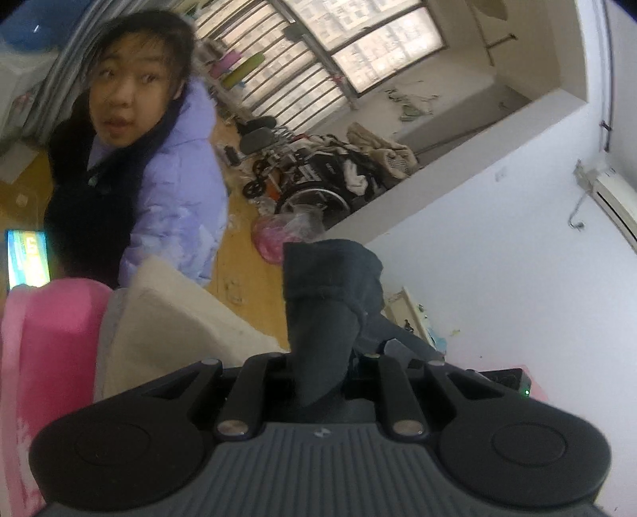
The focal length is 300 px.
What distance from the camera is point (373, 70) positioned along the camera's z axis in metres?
2.399

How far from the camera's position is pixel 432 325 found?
6.419 ft

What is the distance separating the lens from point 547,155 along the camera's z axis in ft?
4.418

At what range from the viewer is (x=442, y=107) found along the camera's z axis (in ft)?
7.079

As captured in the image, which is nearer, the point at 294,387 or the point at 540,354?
the point at 294,387

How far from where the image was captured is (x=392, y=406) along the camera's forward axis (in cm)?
7.0

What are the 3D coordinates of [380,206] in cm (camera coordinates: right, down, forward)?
(36.5, -40.2, 169.1)

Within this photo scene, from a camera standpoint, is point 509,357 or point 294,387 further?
point 509,357

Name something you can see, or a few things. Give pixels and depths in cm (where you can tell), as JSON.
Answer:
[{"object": "beige folded cloth", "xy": [175, 326]}, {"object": "wheelchair", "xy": [303, 179], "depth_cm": 183.4}, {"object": "lilac puffer jacket", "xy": [171, 191]}, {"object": "dark grey garment", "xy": [323, 314]}]

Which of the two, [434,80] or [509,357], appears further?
[434,80]

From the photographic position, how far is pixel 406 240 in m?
1.665

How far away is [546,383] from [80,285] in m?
2.339

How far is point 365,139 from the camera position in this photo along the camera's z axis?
182.0 cm

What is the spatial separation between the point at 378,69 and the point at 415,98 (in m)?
0.521

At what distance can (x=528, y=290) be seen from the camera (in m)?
1.740

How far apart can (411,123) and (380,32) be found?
1.037 metres

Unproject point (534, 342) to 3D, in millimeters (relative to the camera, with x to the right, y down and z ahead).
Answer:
(1504, 463, 1641)

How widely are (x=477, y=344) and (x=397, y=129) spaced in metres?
1.826
